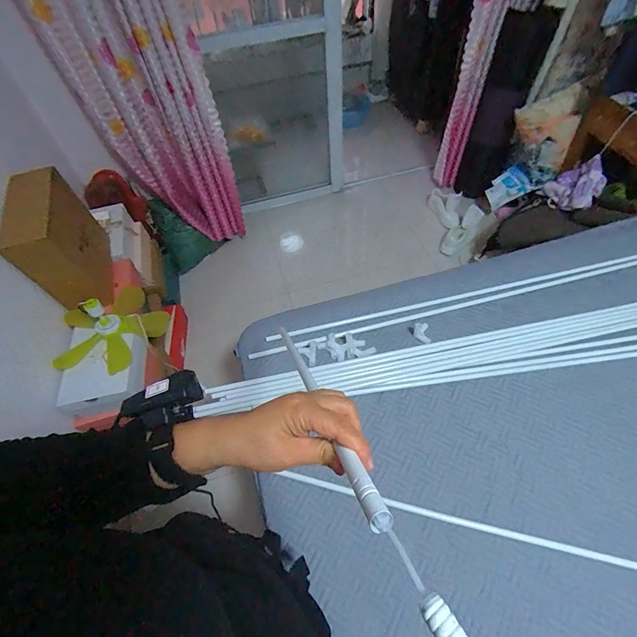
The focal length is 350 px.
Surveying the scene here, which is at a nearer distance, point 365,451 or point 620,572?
point 365,451

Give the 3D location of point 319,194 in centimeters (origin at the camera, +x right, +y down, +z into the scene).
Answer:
(0.6, -81.6, 232.8)

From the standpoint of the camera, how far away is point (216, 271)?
77.58 inches

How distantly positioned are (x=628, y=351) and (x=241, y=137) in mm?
2112

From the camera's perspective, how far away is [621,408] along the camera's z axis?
0.90m

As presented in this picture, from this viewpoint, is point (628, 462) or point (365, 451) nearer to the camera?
point (365, 451)

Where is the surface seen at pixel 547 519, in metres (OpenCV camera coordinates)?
(0.489, 0.429, 0.758)

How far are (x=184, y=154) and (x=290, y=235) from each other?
0.75 m

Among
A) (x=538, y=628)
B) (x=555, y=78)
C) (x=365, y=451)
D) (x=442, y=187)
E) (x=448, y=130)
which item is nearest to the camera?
(x=365, y=451)

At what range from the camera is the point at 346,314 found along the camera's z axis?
3.533 feet

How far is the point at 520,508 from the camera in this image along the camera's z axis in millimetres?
771

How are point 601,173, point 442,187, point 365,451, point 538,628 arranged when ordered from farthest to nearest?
point 442,187 → point 601,173 → point 538,628 → point 365,451

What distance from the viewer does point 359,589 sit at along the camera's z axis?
2.325 ft

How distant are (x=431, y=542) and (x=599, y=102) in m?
1.92

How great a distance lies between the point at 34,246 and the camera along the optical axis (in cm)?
107.8

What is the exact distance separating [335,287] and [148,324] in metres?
1.03

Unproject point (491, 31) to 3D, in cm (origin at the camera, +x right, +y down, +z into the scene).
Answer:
(78.8, -130.9, 162.0)

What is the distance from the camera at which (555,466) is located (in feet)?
2.68

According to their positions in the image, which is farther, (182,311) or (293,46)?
(293,46)

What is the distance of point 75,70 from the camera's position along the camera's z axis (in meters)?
1.34

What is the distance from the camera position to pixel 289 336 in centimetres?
104.7

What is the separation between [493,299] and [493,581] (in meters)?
0.72

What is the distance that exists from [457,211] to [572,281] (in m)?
0.98
